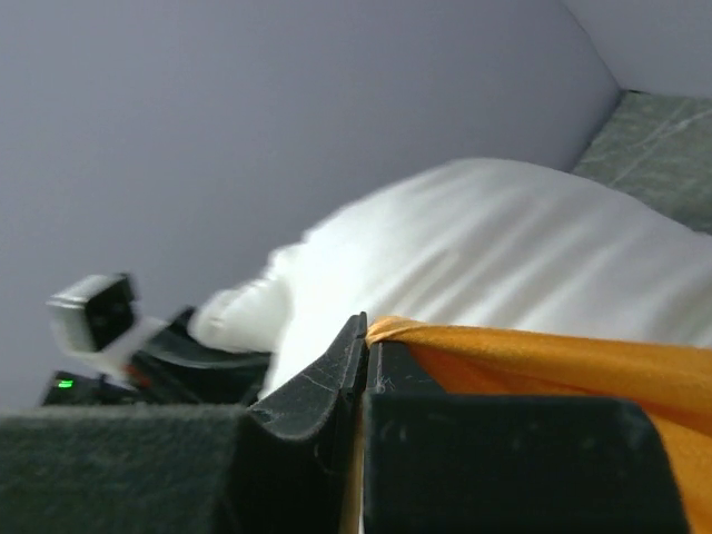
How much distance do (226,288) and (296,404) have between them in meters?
0.656

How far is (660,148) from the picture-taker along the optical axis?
65.0 cm

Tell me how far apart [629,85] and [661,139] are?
15.2 cm

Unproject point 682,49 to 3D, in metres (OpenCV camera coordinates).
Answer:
(0.425, -0.284, 0.591)

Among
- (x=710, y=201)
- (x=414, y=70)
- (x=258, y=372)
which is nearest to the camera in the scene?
(x=258, y=372)

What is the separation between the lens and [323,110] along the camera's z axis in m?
0.658

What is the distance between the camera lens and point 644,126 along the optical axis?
2.266 feet

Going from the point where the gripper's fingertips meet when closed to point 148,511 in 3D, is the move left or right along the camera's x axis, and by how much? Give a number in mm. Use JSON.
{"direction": "left", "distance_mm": 18}

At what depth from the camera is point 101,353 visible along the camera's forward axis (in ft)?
1.096

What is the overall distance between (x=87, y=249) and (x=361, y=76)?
425mm

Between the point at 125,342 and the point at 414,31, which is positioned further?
the point at 414,31

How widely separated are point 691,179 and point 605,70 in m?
0.269

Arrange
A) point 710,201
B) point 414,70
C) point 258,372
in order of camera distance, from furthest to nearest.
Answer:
point 414,70
point 710,201
point 258,372

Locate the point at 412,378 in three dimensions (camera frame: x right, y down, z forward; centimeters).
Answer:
(1.1, 2.1, 9.0)

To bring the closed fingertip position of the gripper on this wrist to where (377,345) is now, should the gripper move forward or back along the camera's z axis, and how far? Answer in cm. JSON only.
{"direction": "back", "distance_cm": 3.7}

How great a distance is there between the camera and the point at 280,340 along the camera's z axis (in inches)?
12.73

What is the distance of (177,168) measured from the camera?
639 millimetres

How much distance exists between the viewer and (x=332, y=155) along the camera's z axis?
68.4 centimetres

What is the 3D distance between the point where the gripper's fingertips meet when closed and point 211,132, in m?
0.553

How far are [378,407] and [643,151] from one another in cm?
78.4

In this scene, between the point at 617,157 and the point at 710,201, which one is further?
the point at 617,157

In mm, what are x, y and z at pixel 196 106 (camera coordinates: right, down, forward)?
(-199, -201, 617)

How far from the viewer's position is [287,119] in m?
0.651

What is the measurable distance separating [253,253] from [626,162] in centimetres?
56.8

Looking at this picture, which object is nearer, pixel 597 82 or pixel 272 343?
pixel 272 343

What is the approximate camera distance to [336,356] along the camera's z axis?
10.6 centimetres

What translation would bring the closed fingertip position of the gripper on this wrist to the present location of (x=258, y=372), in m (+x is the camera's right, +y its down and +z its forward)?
(-0.069, 0.051, 0.175)
